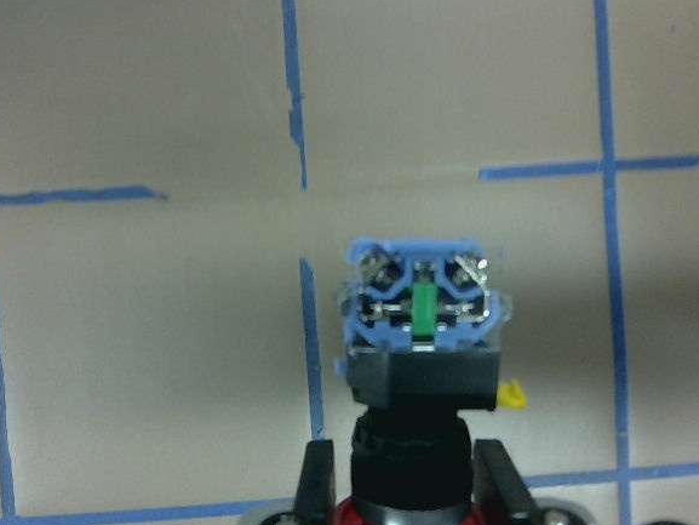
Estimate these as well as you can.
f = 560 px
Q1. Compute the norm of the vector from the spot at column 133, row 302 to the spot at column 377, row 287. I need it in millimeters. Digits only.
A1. 356

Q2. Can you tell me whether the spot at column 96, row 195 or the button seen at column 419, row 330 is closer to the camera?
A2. button seen at column 419, row 330

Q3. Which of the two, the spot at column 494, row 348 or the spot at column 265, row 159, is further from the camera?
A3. spot at column 265, row 159

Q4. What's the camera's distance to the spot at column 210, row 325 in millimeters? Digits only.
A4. 442

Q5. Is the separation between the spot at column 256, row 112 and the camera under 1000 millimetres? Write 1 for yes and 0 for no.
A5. 1

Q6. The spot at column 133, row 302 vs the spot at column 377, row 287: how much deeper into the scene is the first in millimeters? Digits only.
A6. 310

